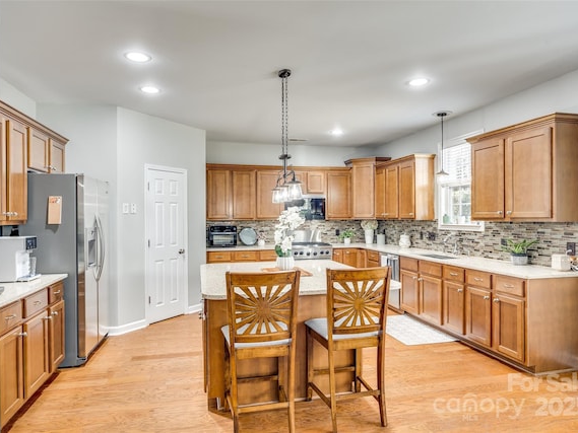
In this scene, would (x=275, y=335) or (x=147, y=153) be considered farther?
(x=147, y=153)

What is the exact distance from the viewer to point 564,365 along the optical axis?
330 cm

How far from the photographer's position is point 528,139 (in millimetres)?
3492

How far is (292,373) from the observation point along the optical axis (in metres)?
2.31

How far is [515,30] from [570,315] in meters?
2.46

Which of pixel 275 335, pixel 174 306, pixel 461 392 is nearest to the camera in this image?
pixel 275 335

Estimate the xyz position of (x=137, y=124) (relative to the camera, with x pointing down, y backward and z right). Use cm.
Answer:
(-116, -466, -189)

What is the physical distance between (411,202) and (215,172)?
10.3 feet

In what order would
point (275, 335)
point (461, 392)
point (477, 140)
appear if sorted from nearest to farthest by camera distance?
point (275, 335) < point (461, 392) < point (477, 140)

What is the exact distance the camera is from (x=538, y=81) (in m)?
3.63

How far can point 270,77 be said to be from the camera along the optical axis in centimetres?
347

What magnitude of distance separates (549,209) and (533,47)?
1384 mm

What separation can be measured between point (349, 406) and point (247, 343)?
1.04 m

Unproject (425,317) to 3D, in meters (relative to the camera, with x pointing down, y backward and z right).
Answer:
(1.26, -4.65, 1.69)

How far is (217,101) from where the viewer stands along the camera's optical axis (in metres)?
4.21

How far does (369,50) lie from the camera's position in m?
2.91

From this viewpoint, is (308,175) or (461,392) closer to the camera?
(461,392)

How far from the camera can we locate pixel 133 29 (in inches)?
102

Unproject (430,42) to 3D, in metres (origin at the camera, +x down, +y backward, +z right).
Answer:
(-1.30, -2.77, 1.05)

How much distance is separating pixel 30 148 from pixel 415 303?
14.9 feet

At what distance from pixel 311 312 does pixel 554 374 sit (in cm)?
226

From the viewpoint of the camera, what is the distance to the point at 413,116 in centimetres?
487

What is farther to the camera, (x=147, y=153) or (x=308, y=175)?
(x=308, y=175)
